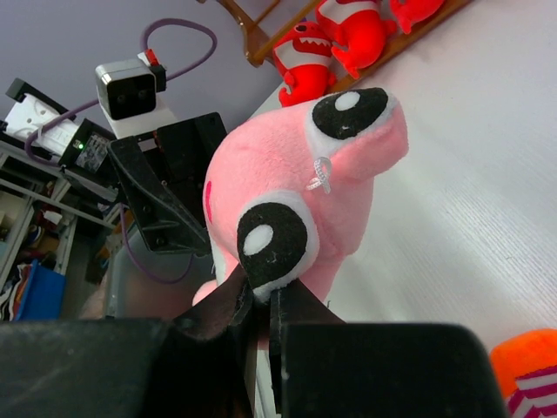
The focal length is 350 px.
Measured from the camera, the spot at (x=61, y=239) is 222.7 cm away.
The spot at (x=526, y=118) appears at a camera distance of 40.1 cm.
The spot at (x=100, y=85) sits 28.2 cm from the camera.
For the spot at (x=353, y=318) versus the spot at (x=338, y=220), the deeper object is the spot at (x=353, y=318).
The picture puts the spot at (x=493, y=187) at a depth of 39.5 cm.
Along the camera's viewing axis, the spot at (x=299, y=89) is 62.2 cm out.
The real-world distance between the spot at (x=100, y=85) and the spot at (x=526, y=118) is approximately 45.5 cm.
